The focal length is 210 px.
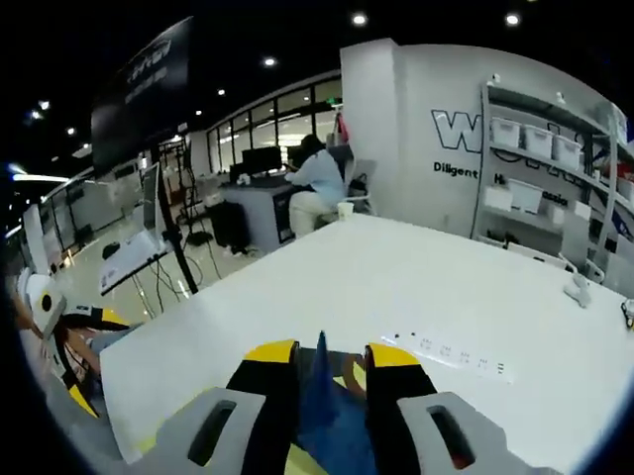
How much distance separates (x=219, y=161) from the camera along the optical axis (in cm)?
525.1

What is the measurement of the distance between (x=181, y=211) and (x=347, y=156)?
3.499 m

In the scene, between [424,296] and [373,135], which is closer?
[424,296]

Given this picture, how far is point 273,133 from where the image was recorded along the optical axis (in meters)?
3.883

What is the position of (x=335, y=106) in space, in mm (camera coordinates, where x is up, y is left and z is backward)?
(2334, -106, -2902)

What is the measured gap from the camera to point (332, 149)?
2238mm

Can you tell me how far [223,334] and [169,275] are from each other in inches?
88.62

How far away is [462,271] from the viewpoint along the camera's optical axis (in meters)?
0.538

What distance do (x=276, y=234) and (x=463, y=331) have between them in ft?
6.622

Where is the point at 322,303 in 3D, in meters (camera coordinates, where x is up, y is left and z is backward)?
(-0.127, 0.014, -0.465)

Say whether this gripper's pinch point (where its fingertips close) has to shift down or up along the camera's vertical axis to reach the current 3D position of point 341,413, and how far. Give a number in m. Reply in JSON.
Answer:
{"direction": "down", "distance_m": 0.184}

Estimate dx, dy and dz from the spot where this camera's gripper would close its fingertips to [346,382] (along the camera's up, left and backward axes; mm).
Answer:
(-159, -16, -154)

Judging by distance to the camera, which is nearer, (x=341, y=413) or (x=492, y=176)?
(x=341, y=413)

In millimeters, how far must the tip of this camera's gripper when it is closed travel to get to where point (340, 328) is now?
289

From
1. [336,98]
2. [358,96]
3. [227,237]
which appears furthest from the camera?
[336,98]

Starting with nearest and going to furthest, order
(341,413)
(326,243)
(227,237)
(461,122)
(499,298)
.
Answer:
(341,413) → (499,298) → (326,243) → (461,122) → (227,237)

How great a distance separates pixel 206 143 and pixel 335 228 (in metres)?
6.320

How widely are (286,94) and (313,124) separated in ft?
3.254

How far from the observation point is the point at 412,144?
210.4 cm

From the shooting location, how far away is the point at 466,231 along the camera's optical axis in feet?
6.848

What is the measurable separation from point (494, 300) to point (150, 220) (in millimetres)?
1013

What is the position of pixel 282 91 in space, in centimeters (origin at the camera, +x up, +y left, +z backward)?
(290.6, 85.7, -304.5)

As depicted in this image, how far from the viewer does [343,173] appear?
2374 mm

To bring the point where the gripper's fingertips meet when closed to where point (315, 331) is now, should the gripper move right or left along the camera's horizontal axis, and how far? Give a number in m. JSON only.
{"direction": "left", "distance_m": 0.038}

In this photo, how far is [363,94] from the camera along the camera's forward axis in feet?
6.369

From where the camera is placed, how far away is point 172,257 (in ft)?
7.576

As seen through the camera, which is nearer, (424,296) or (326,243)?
(424,296)
